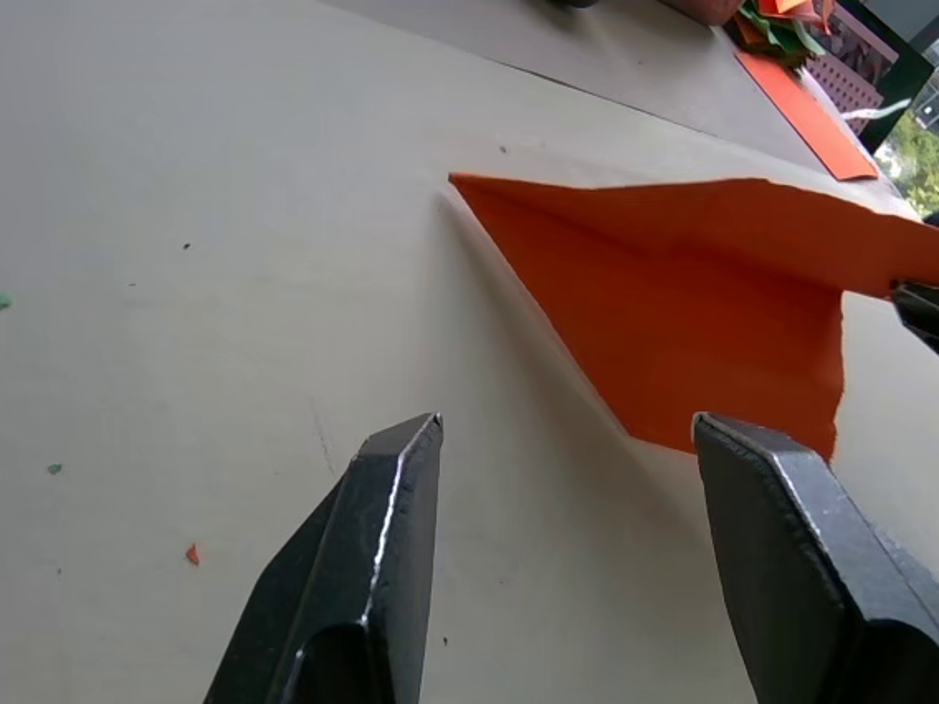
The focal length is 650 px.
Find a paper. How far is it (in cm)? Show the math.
Position in the image: (840, 152)
Edge pixels: (758, 57), (861, 178)
Size in the image = √((861 − 758)² + (178 − 57)²) = 159 px
True size ≈ 14.6 cm
Depth = focal length × true size / size in the image = 650 × 14.6 / 159 = 59.7 cm
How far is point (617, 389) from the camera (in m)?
0.206
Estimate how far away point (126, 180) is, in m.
0.153
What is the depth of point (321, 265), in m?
0.174
